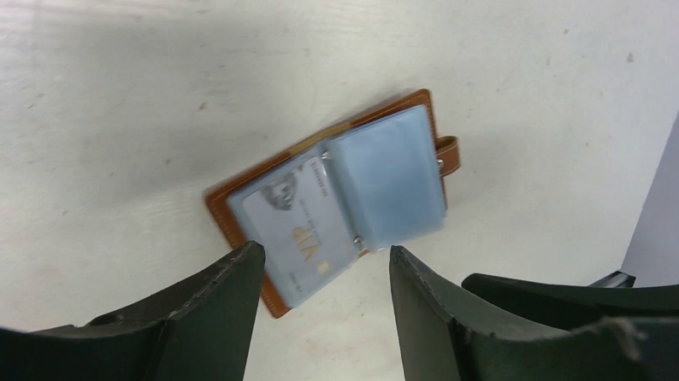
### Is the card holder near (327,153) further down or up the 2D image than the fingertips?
up

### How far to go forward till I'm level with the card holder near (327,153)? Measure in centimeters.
approximately 8.9cm

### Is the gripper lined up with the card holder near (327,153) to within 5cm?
yes

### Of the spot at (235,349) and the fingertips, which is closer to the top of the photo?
the fingertips

